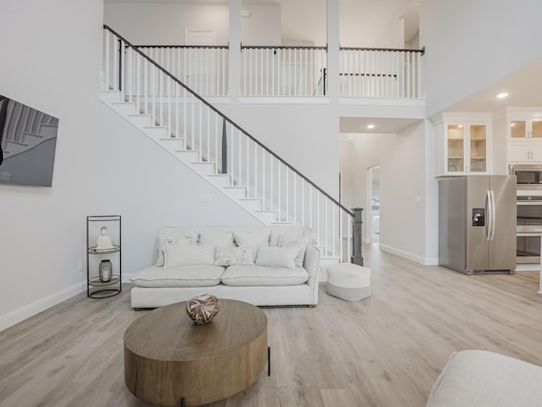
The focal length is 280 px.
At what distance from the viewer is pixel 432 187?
17.3 feet

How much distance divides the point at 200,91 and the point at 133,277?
12.0 feet

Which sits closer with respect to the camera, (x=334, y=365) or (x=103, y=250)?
(x=334, y=365)

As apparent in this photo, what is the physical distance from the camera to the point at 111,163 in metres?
4.09

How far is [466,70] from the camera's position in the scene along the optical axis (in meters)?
4.22

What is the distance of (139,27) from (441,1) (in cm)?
616

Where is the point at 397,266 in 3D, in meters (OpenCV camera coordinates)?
(2.35, 1.17, 5.15)

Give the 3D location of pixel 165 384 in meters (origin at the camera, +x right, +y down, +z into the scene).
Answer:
(-0.55, 0.94, 1.43)

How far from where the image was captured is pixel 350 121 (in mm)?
5550

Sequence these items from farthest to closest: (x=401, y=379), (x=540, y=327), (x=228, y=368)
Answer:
1. (x=540, y=327)
2. (x=401, y=379)
3. (x=228, y=368)

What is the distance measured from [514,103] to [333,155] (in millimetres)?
2966

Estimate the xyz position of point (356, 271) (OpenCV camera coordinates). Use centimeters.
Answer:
(105, 83, 339)

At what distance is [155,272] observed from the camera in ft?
10.1

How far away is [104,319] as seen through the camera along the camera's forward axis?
2804 mm

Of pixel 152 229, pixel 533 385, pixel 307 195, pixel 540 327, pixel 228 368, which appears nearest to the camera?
pixel 533 385

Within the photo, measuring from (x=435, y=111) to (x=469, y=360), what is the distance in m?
4.92

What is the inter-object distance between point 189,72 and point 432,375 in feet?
20.5

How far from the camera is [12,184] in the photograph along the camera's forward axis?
262 cm

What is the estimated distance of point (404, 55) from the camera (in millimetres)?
5906

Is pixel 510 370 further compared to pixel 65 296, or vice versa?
pixel 65 296

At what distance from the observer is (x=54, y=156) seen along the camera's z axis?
315 cm

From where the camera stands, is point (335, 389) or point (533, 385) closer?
point (533, 385)

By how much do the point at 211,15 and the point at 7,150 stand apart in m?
5.61
